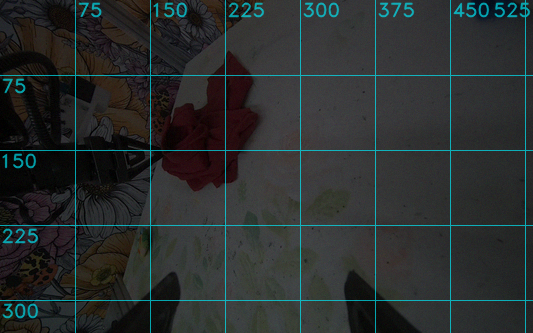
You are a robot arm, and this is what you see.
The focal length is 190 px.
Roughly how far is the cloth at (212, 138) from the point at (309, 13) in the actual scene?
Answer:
248 mm
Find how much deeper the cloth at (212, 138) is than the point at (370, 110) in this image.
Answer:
123 mm
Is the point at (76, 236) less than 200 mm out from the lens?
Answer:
no
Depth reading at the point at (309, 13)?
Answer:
302 mm
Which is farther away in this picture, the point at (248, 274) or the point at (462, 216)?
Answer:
the point at (248, 274)
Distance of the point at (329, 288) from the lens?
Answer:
183 mm
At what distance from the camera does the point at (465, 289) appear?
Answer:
127 mm
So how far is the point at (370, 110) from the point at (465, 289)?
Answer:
156 mm
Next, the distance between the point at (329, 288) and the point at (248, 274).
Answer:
111 mm
